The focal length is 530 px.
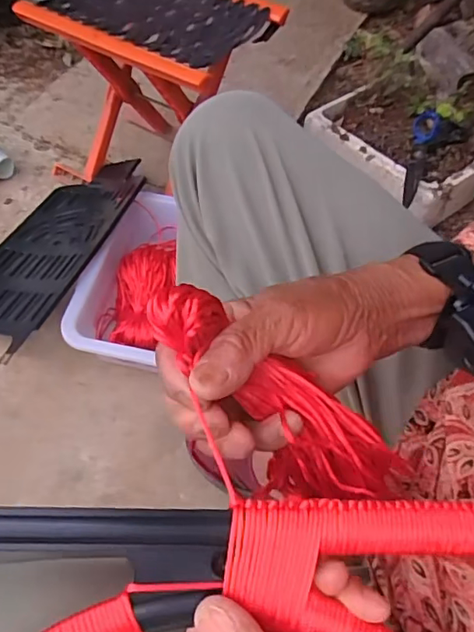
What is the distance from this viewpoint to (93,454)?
71.0 cm

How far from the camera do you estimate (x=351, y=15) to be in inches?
53.86

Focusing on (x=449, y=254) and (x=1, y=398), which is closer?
(x=449, y=254)

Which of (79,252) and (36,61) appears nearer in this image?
(79,252)

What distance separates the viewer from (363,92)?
1.047 metres

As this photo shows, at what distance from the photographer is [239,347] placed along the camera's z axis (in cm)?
25.1

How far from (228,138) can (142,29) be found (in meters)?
0.447

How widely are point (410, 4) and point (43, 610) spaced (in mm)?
1651

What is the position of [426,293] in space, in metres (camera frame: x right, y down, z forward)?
(0.108, -0.014, 0.307)

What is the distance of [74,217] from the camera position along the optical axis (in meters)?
0.885

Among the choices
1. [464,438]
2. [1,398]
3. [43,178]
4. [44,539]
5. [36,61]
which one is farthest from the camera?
[36,61]

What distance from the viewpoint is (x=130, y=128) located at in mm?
1102

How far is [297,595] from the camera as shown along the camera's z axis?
8.79 inches

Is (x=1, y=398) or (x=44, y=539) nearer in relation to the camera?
(x=44, y=539)

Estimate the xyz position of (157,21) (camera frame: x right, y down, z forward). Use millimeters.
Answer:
(-117, -433, 747)

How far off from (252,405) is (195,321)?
5.9 cm

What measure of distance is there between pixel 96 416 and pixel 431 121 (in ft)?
2.688

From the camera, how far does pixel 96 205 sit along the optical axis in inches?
34.56

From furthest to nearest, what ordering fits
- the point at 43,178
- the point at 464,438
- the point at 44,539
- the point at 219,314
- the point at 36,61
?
the point at 36,61 → the point at 43,178 → the point at 464,438 → the point at 219,314 → the point at 44,539

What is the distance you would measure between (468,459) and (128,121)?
3.327 ft

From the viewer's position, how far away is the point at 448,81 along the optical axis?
1190 mm

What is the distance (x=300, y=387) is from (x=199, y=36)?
2.113ft

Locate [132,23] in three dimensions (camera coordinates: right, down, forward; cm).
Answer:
(-15.0, -41.9, 72.6)
